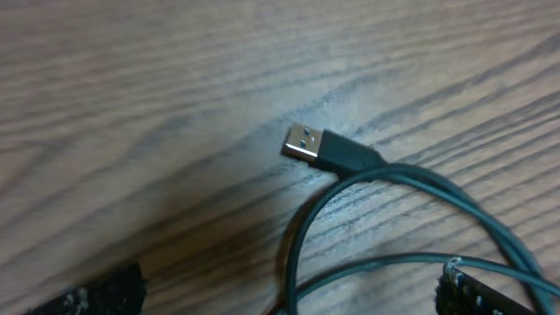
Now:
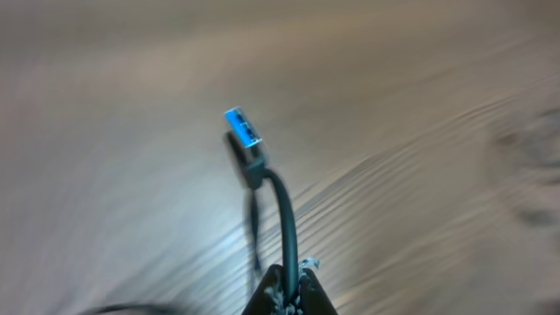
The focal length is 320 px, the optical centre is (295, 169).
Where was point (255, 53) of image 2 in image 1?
out of view
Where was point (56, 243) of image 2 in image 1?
[154, 16]
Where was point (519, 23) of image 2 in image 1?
out of view
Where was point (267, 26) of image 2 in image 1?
out of view
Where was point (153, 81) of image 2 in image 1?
out of view
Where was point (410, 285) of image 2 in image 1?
out of view
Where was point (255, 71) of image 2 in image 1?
out of view
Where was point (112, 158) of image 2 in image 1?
out of view
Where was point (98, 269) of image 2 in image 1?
[227, 85]
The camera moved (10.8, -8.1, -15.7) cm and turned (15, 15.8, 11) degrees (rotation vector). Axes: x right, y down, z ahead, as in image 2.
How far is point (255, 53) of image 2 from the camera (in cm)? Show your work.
Same point in image 1: out of view, so can't triangulate
Depth: about 42.7 cm
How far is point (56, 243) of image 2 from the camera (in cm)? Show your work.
Same point in image 1: (154, 16)
Lens distortion: small
Corrected for the turn = (154, 16) rotated by (-15, -15.8, -11) degrees = (26, 131)
Shift in y = 131 - 243 = -112 px
Pixels from centre = 131 - 169 = -38 px
Depth = (focal length * move down - pixels from centre * move ahead) / shift = (320 * (-8.1) - (-38) * (-15.7)) / (-112) = (-2592 - 596.6) / (-112) = -3188.6 / (-112) = 28.5 cm
